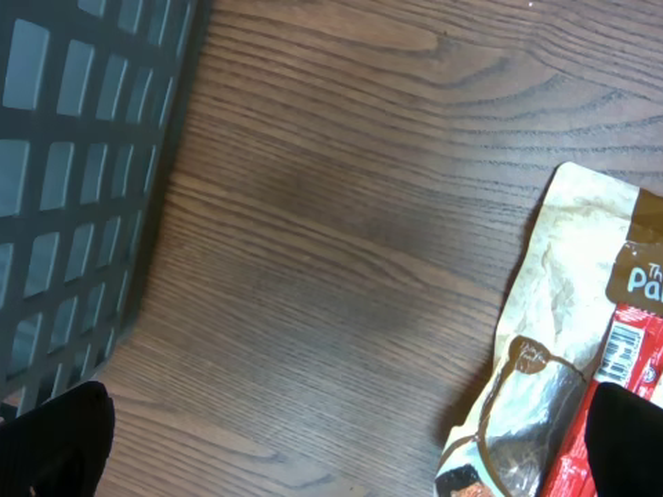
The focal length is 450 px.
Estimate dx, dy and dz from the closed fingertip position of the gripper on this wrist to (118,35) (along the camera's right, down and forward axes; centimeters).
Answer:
(-8.5, -11.7, 8.1)

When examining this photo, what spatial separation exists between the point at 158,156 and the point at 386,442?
226 mm

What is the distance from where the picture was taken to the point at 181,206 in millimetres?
292

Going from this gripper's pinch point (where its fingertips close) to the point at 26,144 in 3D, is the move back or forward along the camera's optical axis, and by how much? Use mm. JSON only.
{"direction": "forward", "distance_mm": 55}

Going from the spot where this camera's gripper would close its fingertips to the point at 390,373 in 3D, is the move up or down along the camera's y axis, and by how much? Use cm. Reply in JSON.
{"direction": "down", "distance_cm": 4.6}

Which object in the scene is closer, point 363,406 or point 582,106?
point 582,106

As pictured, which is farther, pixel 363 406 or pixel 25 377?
pixel 363 406

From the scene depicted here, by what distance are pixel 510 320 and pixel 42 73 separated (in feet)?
0.81

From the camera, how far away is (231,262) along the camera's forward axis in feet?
0.96

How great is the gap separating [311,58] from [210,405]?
238mm

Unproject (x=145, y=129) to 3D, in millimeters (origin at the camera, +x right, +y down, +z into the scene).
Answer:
(-92, -59, 224)

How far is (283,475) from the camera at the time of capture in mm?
313

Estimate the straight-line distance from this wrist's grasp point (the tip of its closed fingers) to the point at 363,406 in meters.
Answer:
0.21

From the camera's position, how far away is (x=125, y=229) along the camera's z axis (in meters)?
0.24

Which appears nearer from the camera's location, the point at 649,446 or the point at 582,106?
the point at 649,446

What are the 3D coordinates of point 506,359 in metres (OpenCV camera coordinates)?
(0.102, 0.065, 0.259)

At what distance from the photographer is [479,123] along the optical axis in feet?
0.82

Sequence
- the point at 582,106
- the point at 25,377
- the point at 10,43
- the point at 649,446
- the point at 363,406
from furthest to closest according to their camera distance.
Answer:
1. the point at 363,406
2. the point at 582,106
3. the point at 25,377
4. the point at 10,43
5. the point at 649,446

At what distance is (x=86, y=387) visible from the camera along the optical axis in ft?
0.29

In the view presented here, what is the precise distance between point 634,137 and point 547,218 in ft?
0.20

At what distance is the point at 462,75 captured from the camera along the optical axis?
0.809 feet

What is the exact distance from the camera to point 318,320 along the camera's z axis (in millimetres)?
288

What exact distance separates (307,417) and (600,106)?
0.26m

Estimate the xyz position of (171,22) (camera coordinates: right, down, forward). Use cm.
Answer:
(-7.5, -10.7, 21.3)

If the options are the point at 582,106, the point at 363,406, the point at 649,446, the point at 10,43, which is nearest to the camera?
the point at 649,446

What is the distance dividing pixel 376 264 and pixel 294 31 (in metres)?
0.14

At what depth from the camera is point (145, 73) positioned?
8.13 inches
